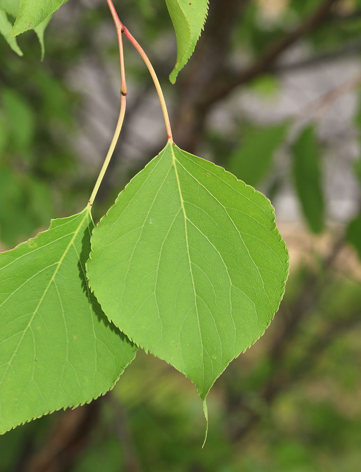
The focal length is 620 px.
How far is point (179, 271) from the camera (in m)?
0.162
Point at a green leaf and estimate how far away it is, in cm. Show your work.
Pixel: (189, 264)
Edges: (166, 145), (204, 398)
Span in the image = sqrt((204 - 166)**2 + (398 - 145)**2) = 256 px
True span ~ 6.6 cm
Depth = focal length * true span / span in the image = 620 * 6.6 / 256 = 16.0 cm
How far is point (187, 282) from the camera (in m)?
0.162
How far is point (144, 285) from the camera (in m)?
0.160
